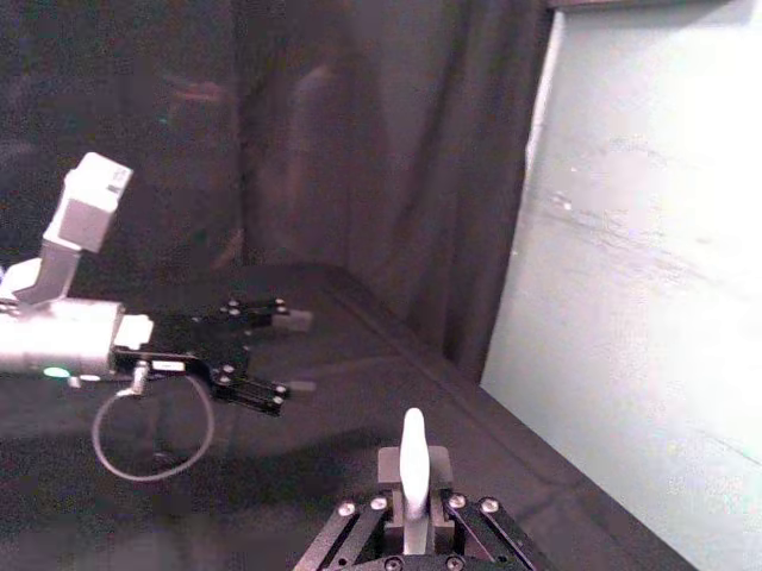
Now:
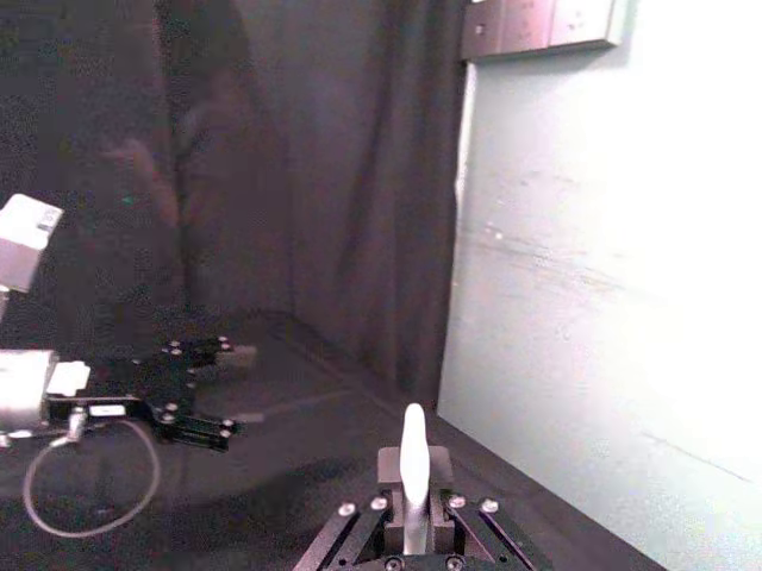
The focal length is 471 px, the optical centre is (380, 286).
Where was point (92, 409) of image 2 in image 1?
[154, 363]
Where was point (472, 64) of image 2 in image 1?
[560, 13]
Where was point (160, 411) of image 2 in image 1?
[217, 372]
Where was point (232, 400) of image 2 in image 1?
[286, 358]
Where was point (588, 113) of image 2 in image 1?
[692, 77]
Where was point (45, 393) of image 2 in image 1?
[113, 344]
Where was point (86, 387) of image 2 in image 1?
[149, 341]
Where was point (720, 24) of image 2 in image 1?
out of view
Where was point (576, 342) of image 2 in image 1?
[640, 327]
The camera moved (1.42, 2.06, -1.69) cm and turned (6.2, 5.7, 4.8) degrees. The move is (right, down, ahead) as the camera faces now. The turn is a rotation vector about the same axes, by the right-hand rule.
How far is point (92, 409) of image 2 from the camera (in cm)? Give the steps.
Match in image 1: (154, 363)
Lens distortion: small
With the camera's turn undone = (154, 363) rotated by (-6.2, -5.7, -4.8) degrees = (96, 445)
Shift in y = 445 - 409 = 36 px
Pixels from centre = 445 - 286 = 159 px
Depth = (focal length · move down - pixels from centre · move ahead) / shift = (471 · 2.06 - 159 · (-1.69)) / 36 = (970.26 - (-268.71)) / 36 = 1238.97 / 36 = 34.4 cm
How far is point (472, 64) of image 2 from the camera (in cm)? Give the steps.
Match in image 1: (560, 13)
Lens distortion: small
With the camera's turn undone = (560, 13) rotated by (-6.2, -5.7, -4.8) degrees = (481, 73)
Shift in x = 481 - 472 = 9 px, too small to triangulate
Depth ≈ 84.4 cm
